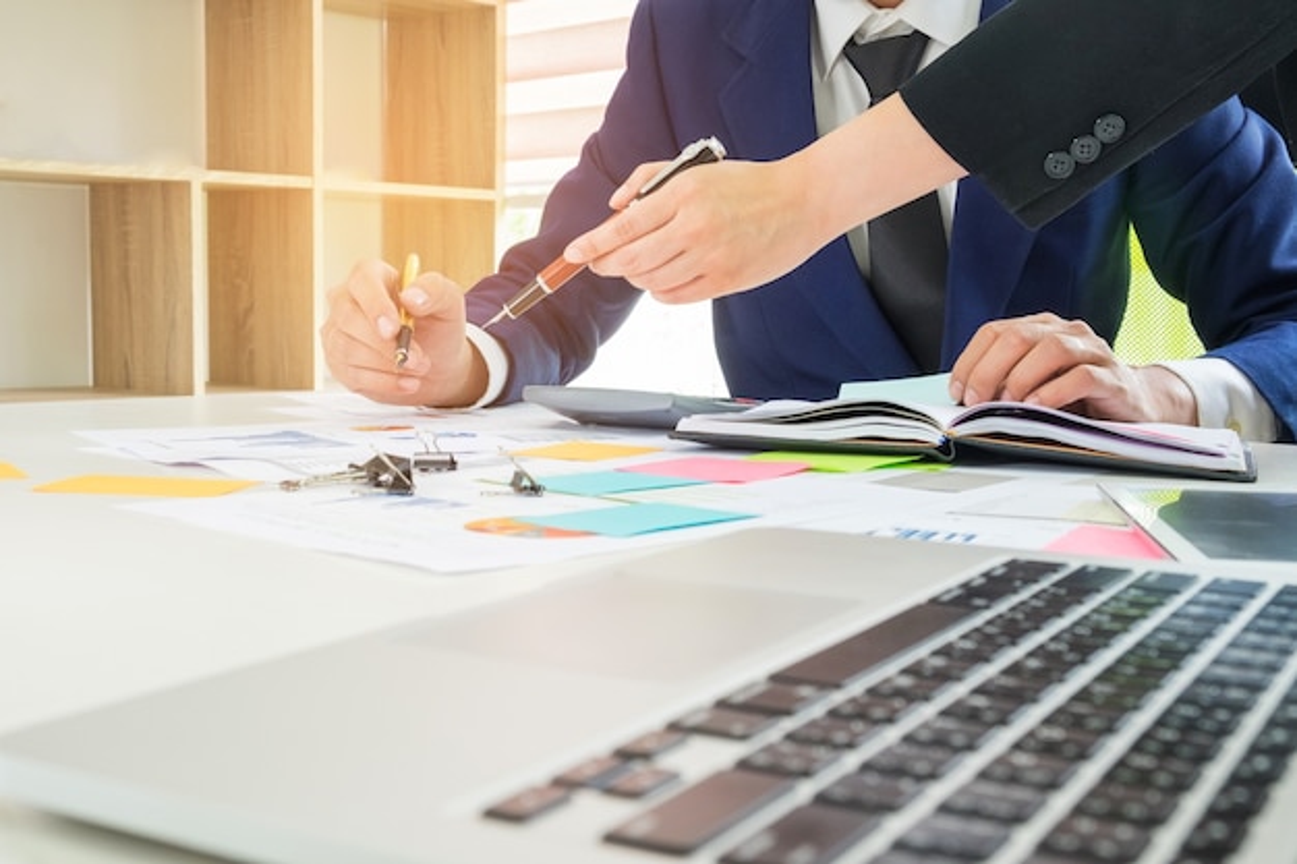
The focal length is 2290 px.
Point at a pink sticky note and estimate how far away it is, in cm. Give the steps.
Location: (719, 469)
Endpoints: (620, 469), (804, 469)
Size in the image = 804 − 620 = 184 px
Actual size ≈ 8.4 cm
Distance = focal length × actual size / size in the image = 2290 × 8.4 / 184 = 104.5 cm
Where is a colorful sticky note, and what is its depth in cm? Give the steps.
Location: (146, 485)
Endpoints: (36, 487), (253, 485)
Size in the image = √((253 − 36)² + (487 − 485)²) = 217 px
Actual size ≈ 9.2 cm
Distance = focal length × actual size / size in the image = 2290 × 9.2 / 217 = 97.1 cm
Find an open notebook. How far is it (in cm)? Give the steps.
Location: (970, 429)
Endpoints: (684, 417), (1248, 450)
Size in the image = √((1248 − 684)² + (450 − 417)²) = 565 px
Actual size ≈ 26.4 cm
Distance = focal length × actual size / size in the image = 2290 × 26.4 / 565 = 107.0 cm
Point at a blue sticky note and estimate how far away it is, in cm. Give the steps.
Location: (637, 519)
Endpoints: (527, 521), (751, 514)
Size in the image = √((751 − 527)² + (521 − 514)²) = 224 px
Actual size ≈ 8.6 cm
Distance = focal length × actual size / size in the image = 2290 × 8.6 / 224 = 87.9 cm
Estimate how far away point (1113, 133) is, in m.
1.029
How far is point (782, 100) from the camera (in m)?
1.501
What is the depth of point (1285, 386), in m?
1.245
